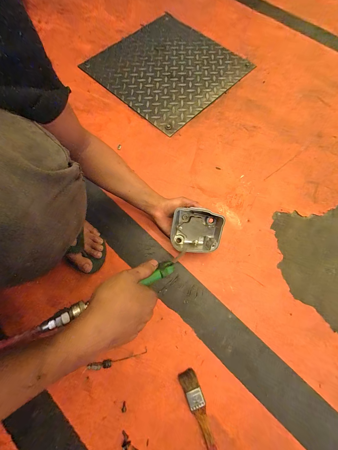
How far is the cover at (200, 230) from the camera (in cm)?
46.4
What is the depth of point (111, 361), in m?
0.409
